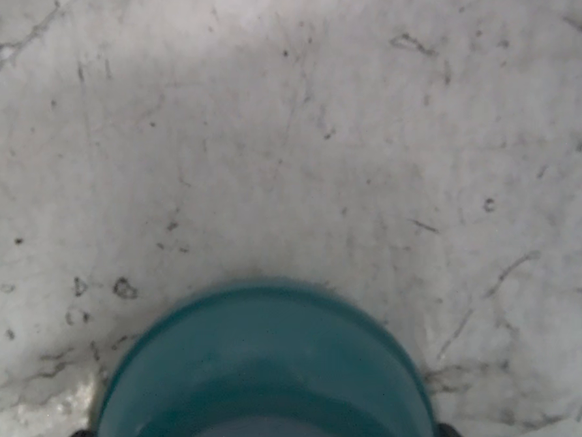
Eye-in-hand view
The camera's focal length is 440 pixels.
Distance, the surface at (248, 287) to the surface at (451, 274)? Approximately 4.1cm.
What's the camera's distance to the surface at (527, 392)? Around 9.7cm.
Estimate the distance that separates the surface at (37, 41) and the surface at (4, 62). Around 0.7cm, point to point.
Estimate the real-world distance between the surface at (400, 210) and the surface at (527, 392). Roughly 4.6cm in a straight line.
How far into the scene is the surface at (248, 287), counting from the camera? Depth: 8.4cm.
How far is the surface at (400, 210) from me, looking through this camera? Roughly 8.8cm from the viewpoint.
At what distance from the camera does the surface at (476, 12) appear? Approximately 8.2cm.
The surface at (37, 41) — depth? Maybe 7.8cm.
